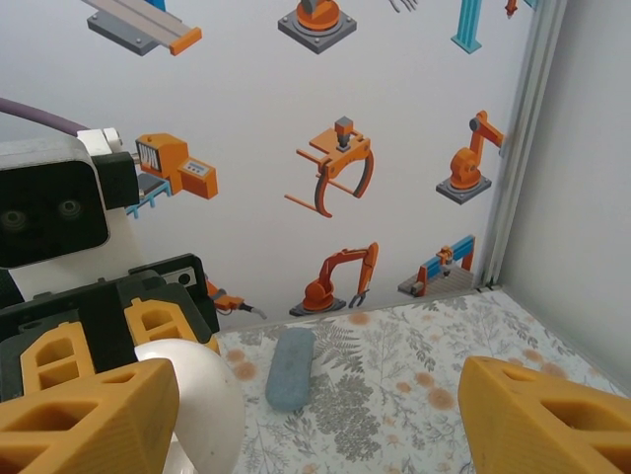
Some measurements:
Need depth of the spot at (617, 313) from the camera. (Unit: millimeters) 648
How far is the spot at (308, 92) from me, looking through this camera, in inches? 25
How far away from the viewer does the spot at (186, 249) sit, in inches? 28
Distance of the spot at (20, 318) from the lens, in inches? 6
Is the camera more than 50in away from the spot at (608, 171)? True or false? False.
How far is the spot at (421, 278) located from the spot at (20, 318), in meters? 0.81
